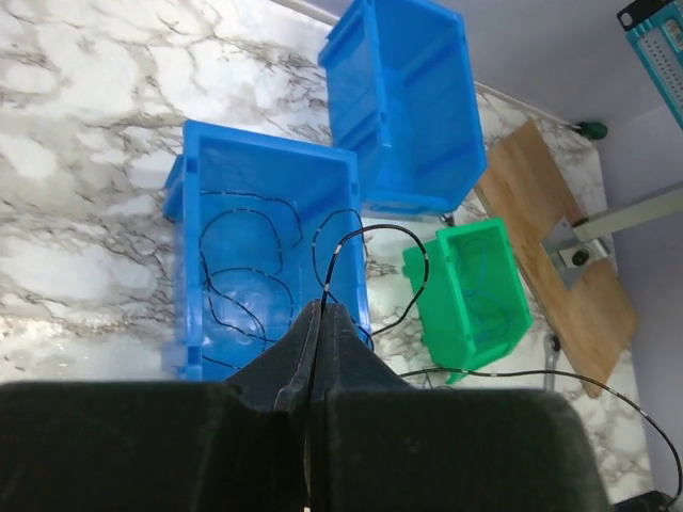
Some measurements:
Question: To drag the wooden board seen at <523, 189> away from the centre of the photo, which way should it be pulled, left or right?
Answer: Right

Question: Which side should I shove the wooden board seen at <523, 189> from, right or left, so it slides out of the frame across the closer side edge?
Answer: Left

